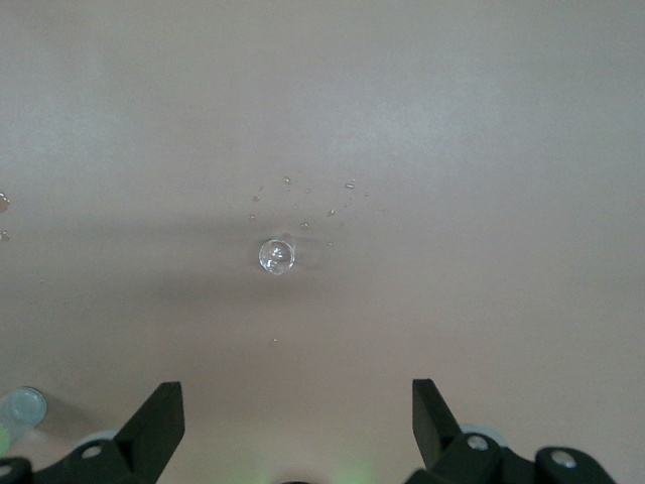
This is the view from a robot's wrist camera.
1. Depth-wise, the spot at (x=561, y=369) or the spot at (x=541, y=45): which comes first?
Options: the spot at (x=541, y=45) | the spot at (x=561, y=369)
the spot at (x=541, y=45)
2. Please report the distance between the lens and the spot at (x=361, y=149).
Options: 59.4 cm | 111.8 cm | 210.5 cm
59.4 cm
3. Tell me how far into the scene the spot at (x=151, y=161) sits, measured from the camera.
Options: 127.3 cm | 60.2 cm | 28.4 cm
60.2 cm
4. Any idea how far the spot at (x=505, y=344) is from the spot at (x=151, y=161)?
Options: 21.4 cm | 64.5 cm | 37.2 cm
64.5 cm
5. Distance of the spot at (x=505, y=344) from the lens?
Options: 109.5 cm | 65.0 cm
65.0 cm
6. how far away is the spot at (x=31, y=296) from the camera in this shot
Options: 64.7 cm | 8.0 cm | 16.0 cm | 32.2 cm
64.7 cm
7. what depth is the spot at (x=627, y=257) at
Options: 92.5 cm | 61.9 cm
61.9 cm
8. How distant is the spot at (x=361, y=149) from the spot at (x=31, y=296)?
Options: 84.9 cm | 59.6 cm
59.6 cm
